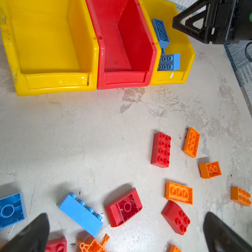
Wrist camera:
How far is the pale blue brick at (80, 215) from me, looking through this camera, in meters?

0.21 meters.

